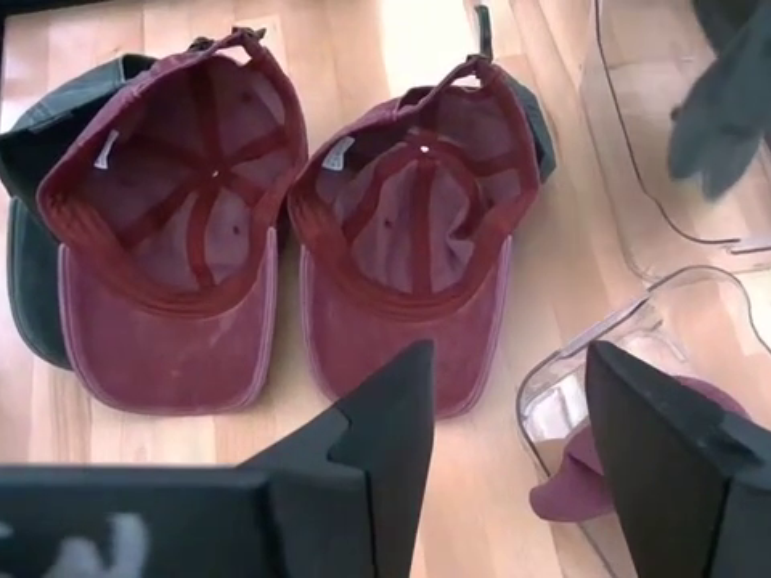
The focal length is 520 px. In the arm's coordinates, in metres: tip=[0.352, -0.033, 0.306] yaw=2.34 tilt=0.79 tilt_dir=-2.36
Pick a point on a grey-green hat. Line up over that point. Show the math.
Grey-green hat: at (747, 81)
Where the gripper would land: (475, 485)
Error right in the image ≈ 0.156 m
Error up in the image ≈ 0.210 m
Image right, in the arm's axes = (cos(yaw), sin(yaw)) = (cos(2.34), sin(2.34)) = (-0.696, 0.718)
Image up, in the arm's axes = (-sin(yaw), cos(yaw)) = (-0.718, -0.696)
Move = error right × image right + error up × image up = 0.156 × (-0.696, 0.718) + 0.210 × (-0.718, -0.696) = (-0.259, -0.034) m
New position = tip + move = (0.352, -0.033) + (-0.259, -0.034) = (0.093, -0.067) m
Distance to move = √((-0.259)² + (-0.034)²) = 0.261 m
Lined up before the move (within 0.02 m)? 0.261 ≥ 0.02, so no
